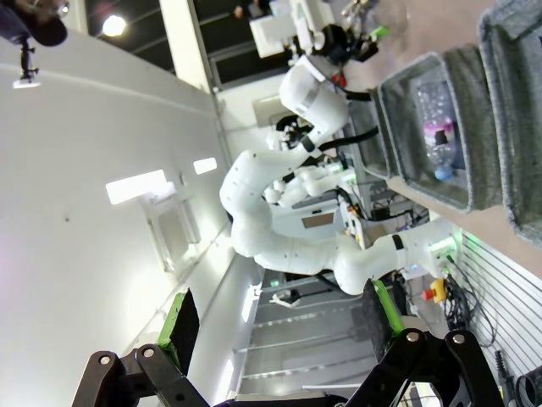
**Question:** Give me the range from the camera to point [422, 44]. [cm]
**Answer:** 46.7 cm

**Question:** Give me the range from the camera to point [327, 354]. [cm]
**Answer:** 359.8 cm

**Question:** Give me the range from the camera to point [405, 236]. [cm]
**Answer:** 88.3 cm

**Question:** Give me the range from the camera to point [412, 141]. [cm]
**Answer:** 59.0 cm

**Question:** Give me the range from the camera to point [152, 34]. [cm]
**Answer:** 528.5 cm

